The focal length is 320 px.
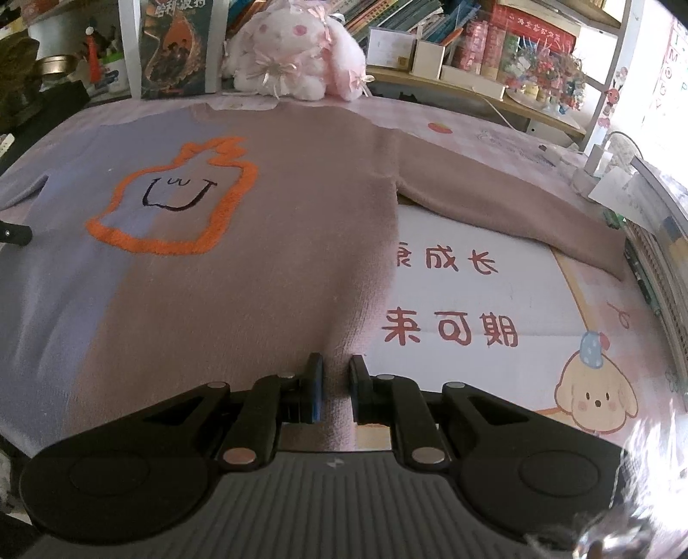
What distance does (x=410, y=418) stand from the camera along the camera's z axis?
0.231 ft

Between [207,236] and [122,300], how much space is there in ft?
0.256

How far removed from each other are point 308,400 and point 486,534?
0.212 ft

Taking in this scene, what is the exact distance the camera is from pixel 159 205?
236mm

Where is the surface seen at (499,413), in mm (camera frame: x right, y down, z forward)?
(42, 32, 70)

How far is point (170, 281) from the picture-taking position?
0.634 feet

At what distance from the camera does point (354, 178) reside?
0.902 feet

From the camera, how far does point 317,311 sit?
0.607 feet

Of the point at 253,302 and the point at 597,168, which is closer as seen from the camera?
the point at 253,302

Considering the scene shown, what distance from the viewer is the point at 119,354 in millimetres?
157

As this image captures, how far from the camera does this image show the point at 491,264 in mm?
237

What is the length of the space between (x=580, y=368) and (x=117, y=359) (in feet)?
1.017

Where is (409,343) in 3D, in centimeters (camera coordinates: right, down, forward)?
(4.5, 3.4, 18.7)

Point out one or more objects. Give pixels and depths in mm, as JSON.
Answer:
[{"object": "brown sleeve", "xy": [508, 207], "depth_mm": 287}]

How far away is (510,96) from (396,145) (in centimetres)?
38.9

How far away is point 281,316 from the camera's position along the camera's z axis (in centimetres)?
18.2

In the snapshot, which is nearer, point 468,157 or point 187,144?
point 187,144

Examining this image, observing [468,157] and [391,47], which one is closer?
[468,157]
